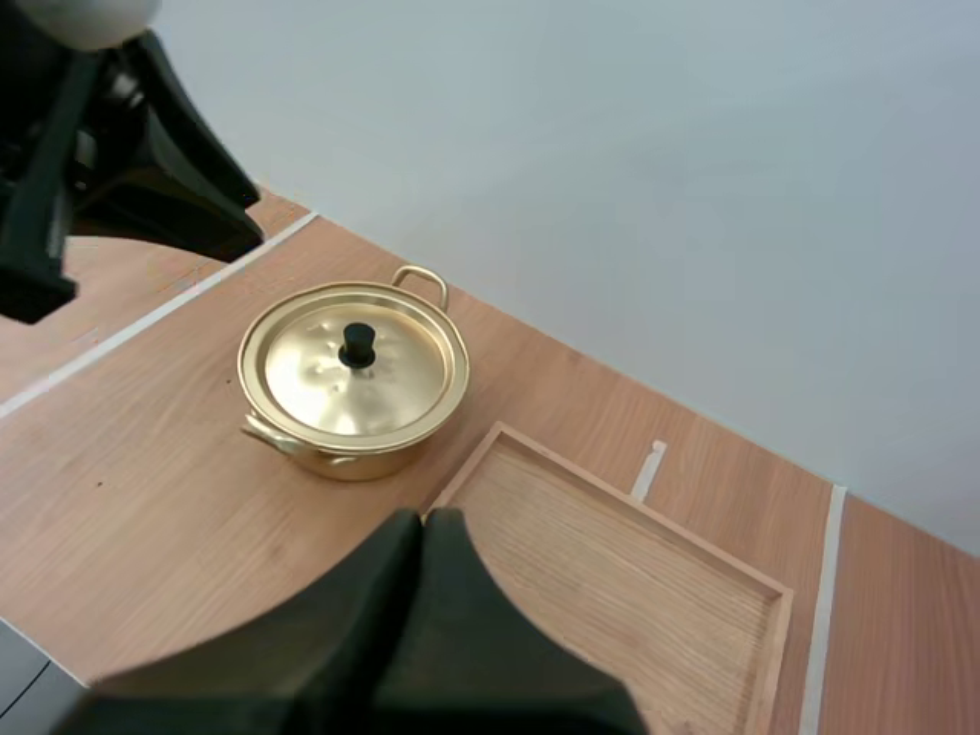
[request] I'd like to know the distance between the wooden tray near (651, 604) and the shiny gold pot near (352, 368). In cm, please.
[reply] about 27.6cm
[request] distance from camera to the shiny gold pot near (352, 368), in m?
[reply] about 0.433m
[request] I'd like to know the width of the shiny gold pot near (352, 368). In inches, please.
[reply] about 6.4in
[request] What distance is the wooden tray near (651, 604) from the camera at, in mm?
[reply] about 427mm
